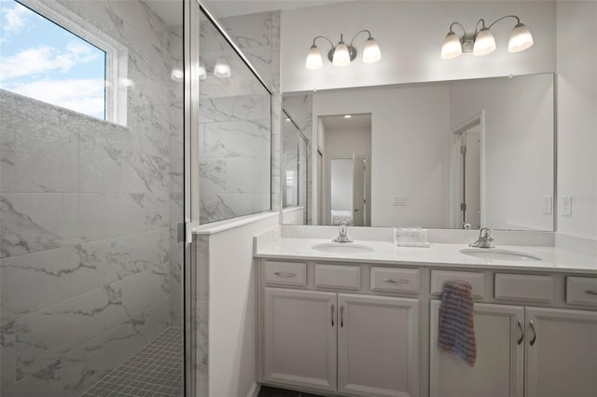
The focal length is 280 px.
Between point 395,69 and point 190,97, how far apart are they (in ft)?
5.09

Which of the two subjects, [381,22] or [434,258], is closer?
[434,258]

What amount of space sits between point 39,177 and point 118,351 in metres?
0.69

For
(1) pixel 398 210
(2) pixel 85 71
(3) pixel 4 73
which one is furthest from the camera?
(1) pixel 398 210

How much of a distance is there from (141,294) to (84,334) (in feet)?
0.70

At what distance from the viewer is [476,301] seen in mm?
1438

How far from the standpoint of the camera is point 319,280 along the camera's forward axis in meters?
1.59

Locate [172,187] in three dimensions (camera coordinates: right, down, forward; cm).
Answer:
(-53, -4, 117)

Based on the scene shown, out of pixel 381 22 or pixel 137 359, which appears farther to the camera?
pixel 381 22

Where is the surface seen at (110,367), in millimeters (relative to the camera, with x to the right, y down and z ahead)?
(-698, 628, 1037)

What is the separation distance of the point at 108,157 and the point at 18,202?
31cm

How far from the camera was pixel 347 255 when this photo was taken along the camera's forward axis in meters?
1.60

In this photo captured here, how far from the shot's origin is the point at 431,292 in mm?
1477

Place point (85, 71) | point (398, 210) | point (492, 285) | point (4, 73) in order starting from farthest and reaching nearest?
point (398, 210), point (492, 285), point (85, 71), point (4, 73)

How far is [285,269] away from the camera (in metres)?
1.63

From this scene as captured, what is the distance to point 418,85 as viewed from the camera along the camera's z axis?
203 centimetres

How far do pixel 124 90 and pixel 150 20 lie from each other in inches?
13.8

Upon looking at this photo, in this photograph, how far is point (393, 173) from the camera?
2068 millimetres

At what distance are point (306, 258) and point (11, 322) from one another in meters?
1.18

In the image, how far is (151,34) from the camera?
1.20 metres

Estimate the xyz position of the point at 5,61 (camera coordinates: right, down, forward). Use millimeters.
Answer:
(-853, -397, 812)

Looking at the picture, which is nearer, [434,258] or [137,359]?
[137,359]

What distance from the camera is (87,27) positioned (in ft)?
3.40
